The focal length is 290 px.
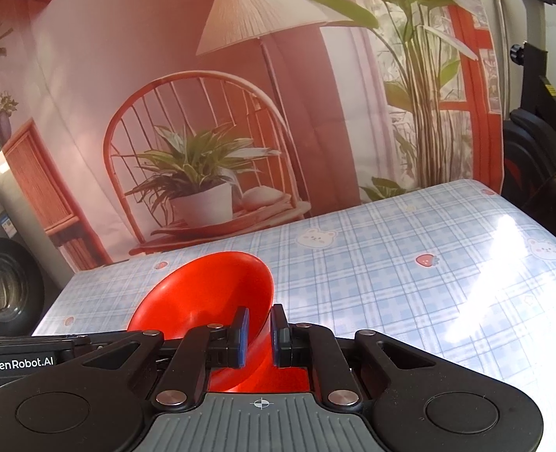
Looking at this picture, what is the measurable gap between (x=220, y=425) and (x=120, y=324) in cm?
44.8

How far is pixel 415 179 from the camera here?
1.959ft

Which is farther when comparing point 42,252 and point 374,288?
point 42,252

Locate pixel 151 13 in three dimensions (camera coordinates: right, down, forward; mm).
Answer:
(-226, -406, 404)

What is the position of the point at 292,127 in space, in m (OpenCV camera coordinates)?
(0.030, -0.190, 0.545)

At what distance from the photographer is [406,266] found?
13.56 inches

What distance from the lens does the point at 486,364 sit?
0.200 m

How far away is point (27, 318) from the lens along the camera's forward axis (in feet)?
3.174

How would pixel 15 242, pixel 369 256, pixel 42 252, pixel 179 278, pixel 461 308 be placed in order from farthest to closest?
pixel 42 252 → pixel 15 242 → pixel 369 256 → pixel 461 308 → pixel 179 278

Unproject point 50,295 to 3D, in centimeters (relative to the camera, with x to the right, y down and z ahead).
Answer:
(-120.6, 35.3, 118.4)

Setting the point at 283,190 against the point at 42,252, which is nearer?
the point at 283,190

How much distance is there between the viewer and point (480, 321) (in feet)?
0.790

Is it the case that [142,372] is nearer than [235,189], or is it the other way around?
[142,372]

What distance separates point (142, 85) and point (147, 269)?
366 millimetres

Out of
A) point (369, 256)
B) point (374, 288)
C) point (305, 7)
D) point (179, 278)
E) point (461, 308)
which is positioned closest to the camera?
point (179, 278)

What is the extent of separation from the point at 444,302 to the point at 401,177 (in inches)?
15.00

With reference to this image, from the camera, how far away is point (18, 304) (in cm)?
97.0

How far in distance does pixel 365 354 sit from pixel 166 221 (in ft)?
2.112

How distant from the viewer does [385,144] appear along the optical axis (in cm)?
55.9

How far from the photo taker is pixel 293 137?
557 mm

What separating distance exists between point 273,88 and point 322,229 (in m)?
0.273

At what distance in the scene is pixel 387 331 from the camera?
27.6cm

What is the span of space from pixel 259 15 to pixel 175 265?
484mm
